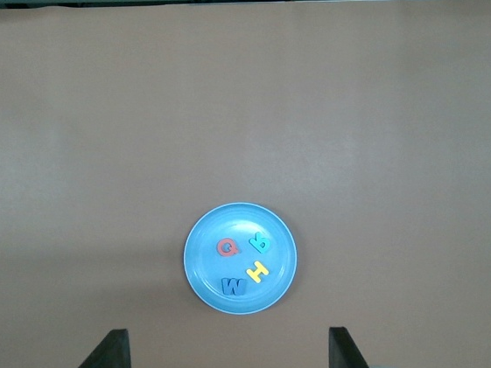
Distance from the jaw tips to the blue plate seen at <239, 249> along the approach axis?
17.5 inches.
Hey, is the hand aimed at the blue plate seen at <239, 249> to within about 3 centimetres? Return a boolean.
False
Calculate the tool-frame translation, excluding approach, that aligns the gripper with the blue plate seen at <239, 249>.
Left: 0.3 inches; down: 2.5 inches.
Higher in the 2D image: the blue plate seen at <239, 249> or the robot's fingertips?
The blue plate seen at <239, 249>.
